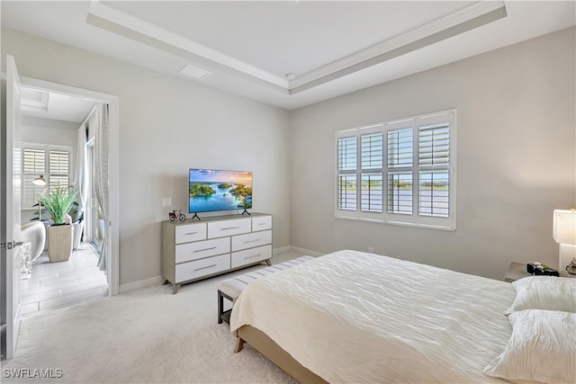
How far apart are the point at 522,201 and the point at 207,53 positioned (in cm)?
398

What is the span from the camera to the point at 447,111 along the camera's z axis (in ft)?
10.5

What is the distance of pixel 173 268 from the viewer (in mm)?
3201

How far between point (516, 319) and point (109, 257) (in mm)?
3769

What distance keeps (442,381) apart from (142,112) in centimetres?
381

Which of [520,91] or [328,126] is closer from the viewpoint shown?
[520,91]

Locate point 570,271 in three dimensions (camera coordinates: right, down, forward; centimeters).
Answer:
(235, 66, 213)

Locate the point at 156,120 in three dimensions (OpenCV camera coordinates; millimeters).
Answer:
(-1755, -947, 3414)

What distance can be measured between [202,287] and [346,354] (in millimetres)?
2513

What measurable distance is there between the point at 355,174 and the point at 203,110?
102 inches

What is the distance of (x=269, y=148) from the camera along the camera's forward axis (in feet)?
15.9

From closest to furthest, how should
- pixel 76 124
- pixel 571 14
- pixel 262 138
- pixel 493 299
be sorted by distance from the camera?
pixel 493 299 → pixel 571 14 → pixel 262 138 → pixel 76 124

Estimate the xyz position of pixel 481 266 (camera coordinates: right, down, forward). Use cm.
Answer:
(226, 87, 299)

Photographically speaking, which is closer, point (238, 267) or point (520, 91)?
point (520, 91)

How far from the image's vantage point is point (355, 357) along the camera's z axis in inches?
50.6

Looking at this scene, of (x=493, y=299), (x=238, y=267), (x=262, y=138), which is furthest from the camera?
(x=262, y=138)

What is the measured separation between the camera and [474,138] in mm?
3014

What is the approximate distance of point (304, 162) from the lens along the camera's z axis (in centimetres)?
494

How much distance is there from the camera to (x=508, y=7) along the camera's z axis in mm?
2213

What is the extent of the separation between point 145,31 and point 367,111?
3.06 m

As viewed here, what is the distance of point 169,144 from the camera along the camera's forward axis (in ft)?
11.6

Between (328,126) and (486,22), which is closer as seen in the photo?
(486,22)

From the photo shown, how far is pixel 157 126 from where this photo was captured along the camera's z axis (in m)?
3.42
